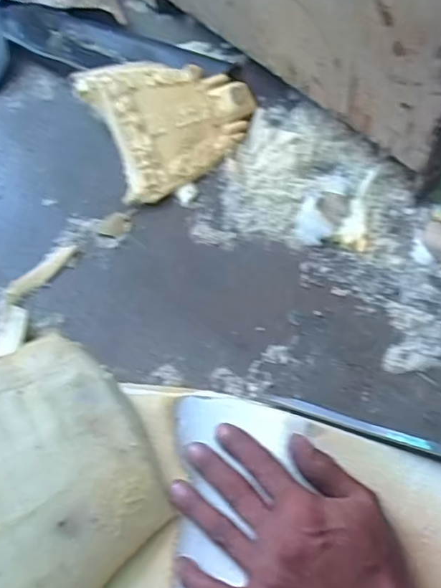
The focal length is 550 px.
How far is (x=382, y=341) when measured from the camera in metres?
0.55

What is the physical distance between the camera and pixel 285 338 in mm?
564

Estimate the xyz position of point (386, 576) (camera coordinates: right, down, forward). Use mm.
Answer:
(99, 167, 320)

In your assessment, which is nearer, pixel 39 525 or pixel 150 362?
pixel 39 525

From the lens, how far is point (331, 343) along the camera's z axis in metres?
0.56

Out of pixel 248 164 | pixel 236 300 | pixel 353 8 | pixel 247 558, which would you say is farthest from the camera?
pixel 248 164

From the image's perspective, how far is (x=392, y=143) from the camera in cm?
58.4

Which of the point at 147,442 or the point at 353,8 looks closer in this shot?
the point at 147,442

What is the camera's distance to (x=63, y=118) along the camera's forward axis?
2.323 feet

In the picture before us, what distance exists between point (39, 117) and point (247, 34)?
11.21 inches

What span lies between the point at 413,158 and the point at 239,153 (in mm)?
204

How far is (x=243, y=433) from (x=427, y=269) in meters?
0.31

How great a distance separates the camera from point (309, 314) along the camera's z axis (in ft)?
1.88

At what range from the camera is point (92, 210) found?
643 millimetres

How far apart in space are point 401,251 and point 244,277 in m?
0.17

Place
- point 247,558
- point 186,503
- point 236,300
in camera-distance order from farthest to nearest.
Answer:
1. point 236,300
2. point 186,503
3. point 247,558

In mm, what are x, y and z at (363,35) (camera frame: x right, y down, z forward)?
(134, -240, 510)

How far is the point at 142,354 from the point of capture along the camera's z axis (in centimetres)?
56.3

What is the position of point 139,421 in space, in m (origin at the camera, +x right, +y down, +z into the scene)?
(-0.060, 0.095, 0.405)

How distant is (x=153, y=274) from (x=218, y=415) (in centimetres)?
23.8

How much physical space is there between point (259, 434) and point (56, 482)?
145 millimetres

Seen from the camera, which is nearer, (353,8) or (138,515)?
(138,515)

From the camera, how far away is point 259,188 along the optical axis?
643 millimetres
